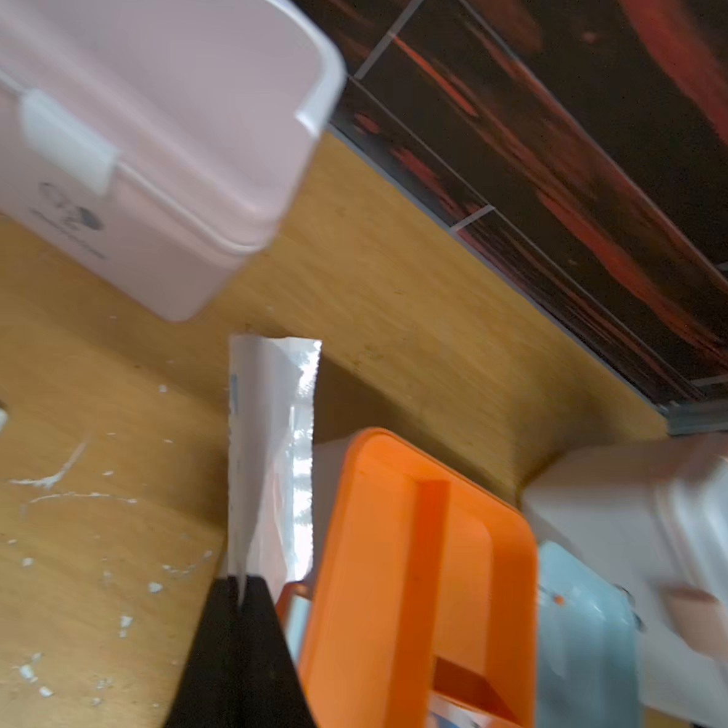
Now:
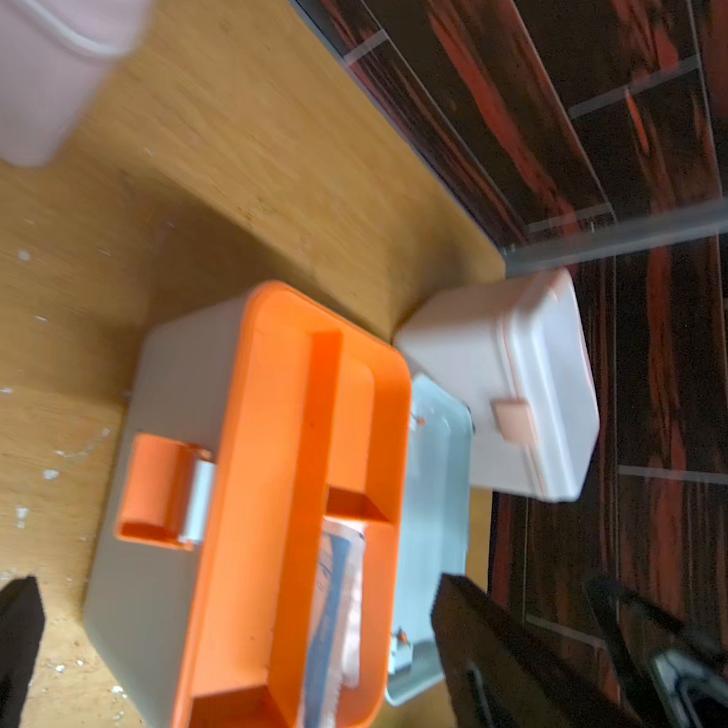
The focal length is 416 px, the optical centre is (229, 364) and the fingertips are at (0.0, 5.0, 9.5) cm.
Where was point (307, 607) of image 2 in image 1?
out of view
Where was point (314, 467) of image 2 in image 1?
[418, 629]
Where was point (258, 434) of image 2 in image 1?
[356, 580]
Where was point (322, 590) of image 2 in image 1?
out of view
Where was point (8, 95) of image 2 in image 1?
[173, 276]
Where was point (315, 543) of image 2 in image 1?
[420, 721]
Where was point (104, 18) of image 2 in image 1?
[251, 230]
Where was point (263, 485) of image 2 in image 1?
[360, 639]
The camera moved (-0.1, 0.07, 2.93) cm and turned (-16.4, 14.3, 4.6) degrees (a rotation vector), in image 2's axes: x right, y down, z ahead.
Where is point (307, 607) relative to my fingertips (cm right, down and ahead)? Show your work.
Match in image 1: out of view, so can't triangulate
Estimated depth ≈ 22.2 cm
Right of the camera ≈ 4.1 cm
Down from the camera ≈ 12.2 cm
Offset = (right, down, depth) − fingertips = (4.1, 12.2, 22.2) − (0.0, 5.0, 9.5) = (4.1, 7.2, 12.7) cm
Between the fingers? no
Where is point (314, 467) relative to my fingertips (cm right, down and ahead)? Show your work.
Match in image 1: (418, 629)
Lens distortion: small, but non-square pixels can throw off triangulation
Estimated depth ≈ 23.9 cm
Right of the camera ≈ 4.9 cm
Down from the camera ≈ 5.6 cm
Offset = (right, down, depth) − fingertips = (4.9, 5.6, 23.9) − (0.0, 5.0, 9.5) = (4.9, 0.6, 14.4) cm
Between the fingers? no
